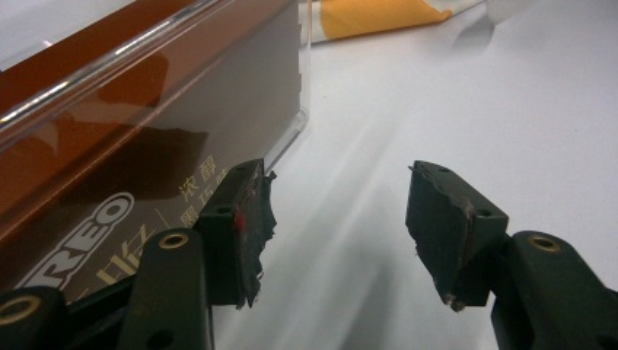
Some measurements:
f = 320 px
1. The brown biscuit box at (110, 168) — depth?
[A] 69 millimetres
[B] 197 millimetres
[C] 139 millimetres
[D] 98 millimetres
A
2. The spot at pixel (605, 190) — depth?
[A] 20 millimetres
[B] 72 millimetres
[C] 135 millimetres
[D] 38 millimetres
C
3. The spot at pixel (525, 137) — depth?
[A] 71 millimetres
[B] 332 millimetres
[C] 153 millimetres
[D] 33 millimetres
C
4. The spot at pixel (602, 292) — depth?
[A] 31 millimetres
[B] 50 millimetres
B
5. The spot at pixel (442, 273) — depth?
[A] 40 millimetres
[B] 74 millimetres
B
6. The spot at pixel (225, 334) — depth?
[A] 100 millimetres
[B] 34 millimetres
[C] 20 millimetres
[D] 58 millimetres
A
